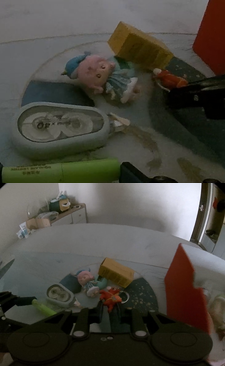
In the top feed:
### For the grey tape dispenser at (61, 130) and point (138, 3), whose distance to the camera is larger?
point (138, 3)

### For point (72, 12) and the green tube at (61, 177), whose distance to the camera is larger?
point (72, 12)

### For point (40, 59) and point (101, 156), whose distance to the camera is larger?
point (40, 59)

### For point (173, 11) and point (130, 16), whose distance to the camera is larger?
point (173, 11)

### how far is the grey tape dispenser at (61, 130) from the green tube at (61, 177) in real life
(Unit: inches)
1.9 inches

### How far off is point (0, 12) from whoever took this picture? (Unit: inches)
12.7 inches

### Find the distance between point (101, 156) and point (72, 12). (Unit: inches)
10.3 inches

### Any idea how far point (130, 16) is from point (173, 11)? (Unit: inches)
4.9 inches

